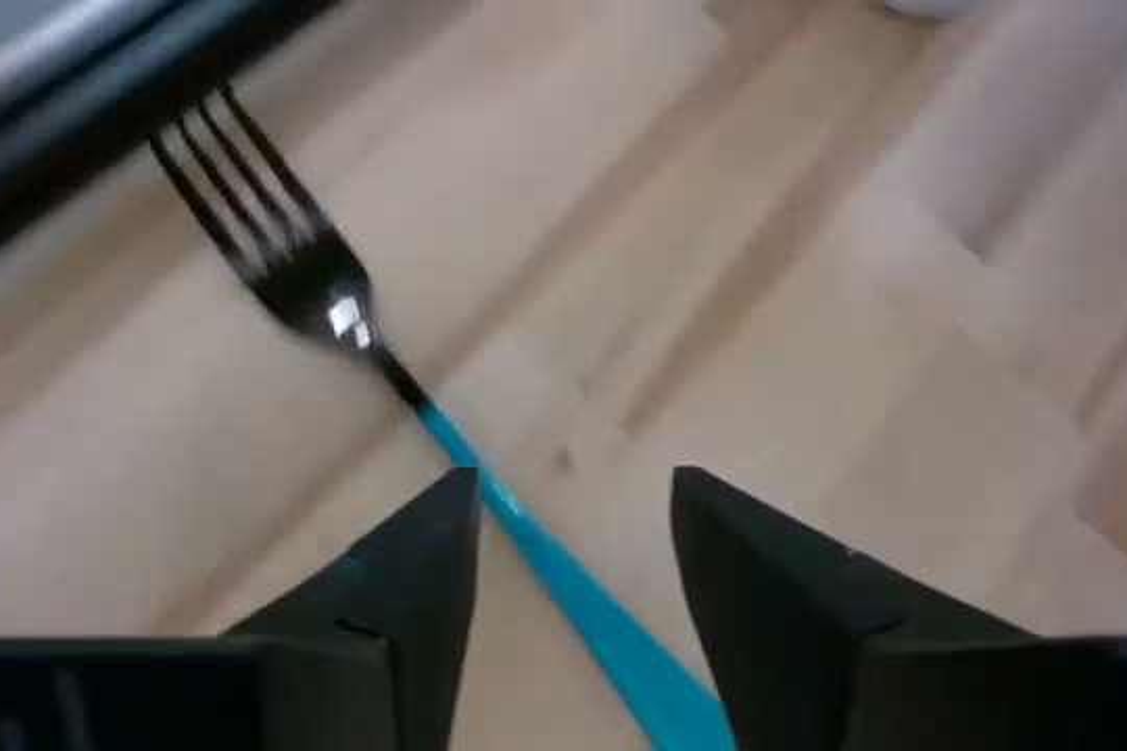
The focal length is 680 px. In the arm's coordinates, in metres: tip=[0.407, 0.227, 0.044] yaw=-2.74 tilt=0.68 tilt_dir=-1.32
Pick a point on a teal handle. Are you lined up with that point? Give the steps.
Teal handle: at (539, 547)
Spot straight below the gripper: (541, 529)
Offset right in the image ≈ -0.001 m
Offset up in the image ≈ -0.004 m
Image right, in the arm's axes = (cos(yaw), sin(yaw)) = (cos(-2.74), sin(-2.74)) = (-0.920, -0.391)
Image up, in the arm's axes = (-sin(yaw), cos(yaw)) = (0.391, -0.920)
Move = offset right · image right + offset up · image up = -0.001 · (-0.920, -0.391) + (-0.004) · (0.391, -0.920) = (-0.001, 0.004) m
New position = tip + move = (0.407, 0.227) + (-0.001, 0.004) = (0.406, 0.231) m
Length of the move = √((-0.001)² + 0.004²) = 0.004 m
Lined up (within 0.02 m)? 0.004 < 0.02, so yes
